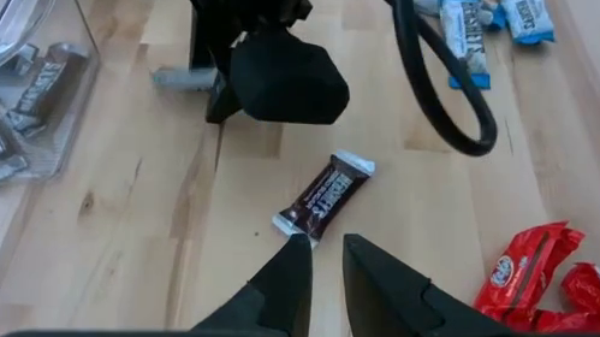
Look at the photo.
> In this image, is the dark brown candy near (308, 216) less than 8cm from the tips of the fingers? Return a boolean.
False
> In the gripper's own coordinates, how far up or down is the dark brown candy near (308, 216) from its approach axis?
Down: 4.8cm
